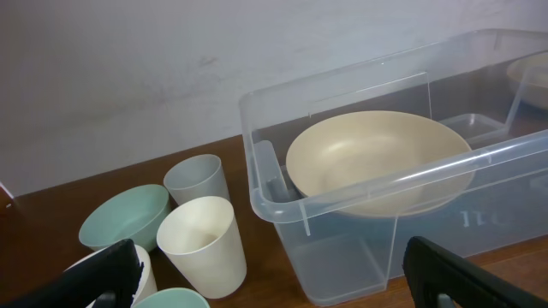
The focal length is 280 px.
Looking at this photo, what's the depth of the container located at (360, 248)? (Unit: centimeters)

21.8 centimeters, roughly.

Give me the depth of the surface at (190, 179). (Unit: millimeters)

Roughly 388 millimeters.

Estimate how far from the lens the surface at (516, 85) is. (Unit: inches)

Roughly 15.2 inches.

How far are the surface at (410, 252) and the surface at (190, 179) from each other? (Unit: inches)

13.3 inches or so.

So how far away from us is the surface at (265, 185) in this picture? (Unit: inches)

About 8.6 inches.

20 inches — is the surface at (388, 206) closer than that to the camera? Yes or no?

Yes

